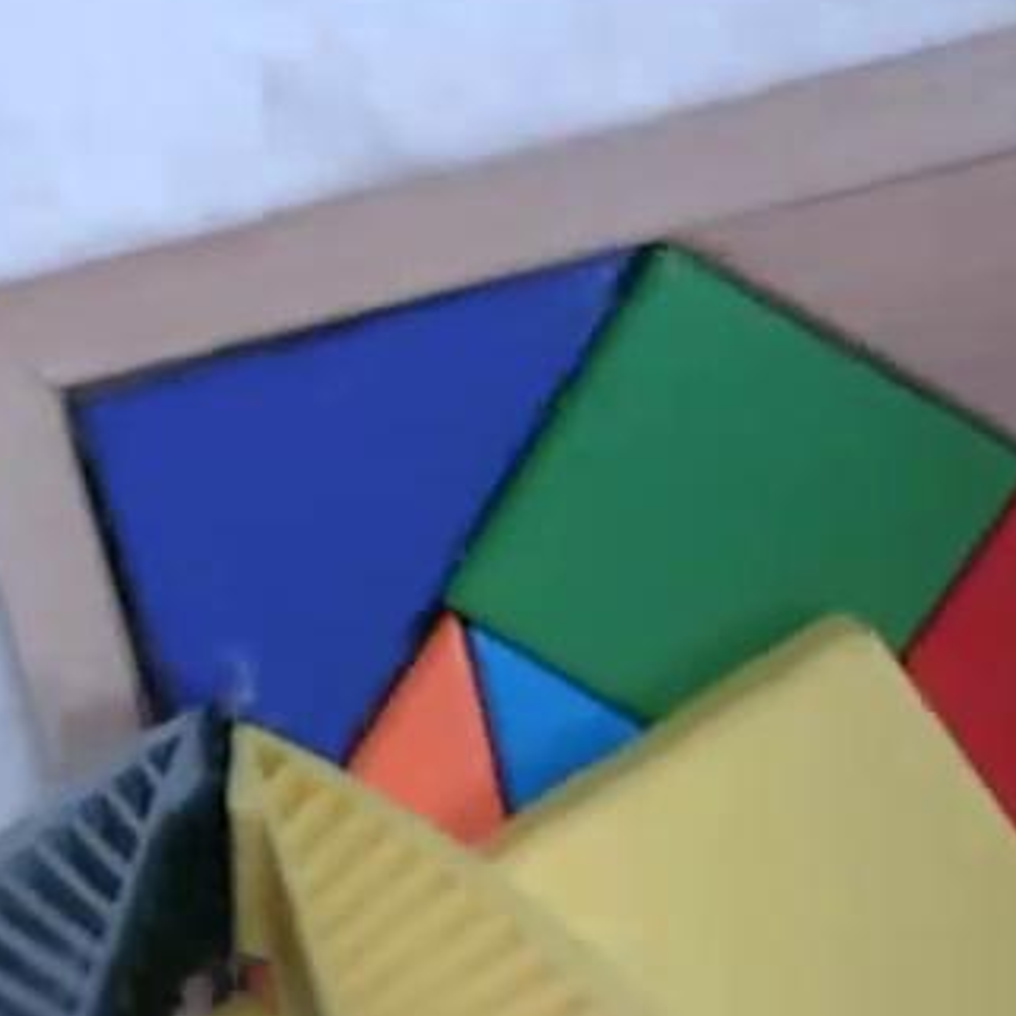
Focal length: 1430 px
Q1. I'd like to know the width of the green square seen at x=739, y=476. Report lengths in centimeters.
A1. 3.4 cm

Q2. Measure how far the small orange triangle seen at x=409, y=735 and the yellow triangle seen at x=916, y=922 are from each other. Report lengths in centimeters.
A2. 4.2 cm

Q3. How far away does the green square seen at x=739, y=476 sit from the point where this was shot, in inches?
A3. 4.6 in

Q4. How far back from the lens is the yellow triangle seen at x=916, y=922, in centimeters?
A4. 11.2 cm

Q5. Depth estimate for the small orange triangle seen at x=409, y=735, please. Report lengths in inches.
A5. 4.8 in

